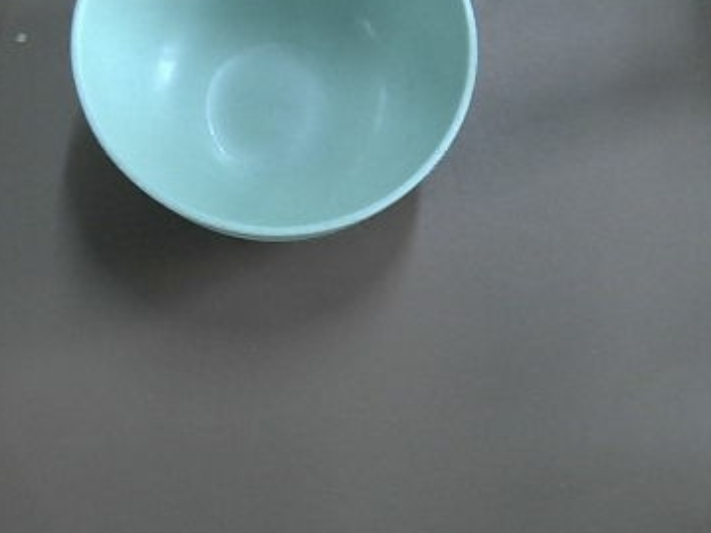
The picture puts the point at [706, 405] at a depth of 0.347 meters.
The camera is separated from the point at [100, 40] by 0.313 meters.
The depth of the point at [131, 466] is 0.326 meters.
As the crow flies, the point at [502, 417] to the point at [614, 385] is 0.045 meters.
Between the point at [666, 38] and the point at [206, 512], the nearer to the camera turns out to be the point at [206, 512].
